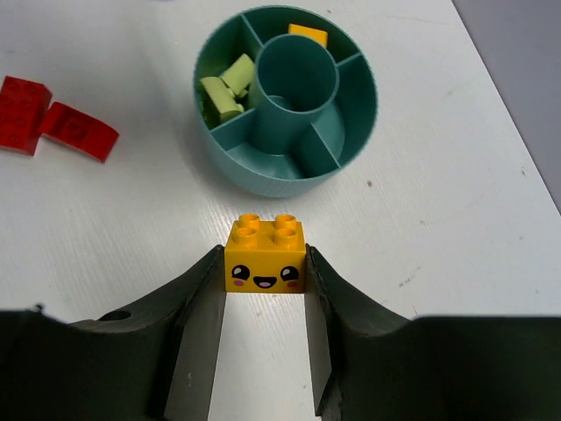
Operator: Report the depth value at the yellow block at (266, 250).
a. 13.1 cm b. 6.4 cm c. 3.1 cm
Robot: a
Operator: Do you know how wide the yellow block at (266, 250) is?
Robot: 3.1 cm
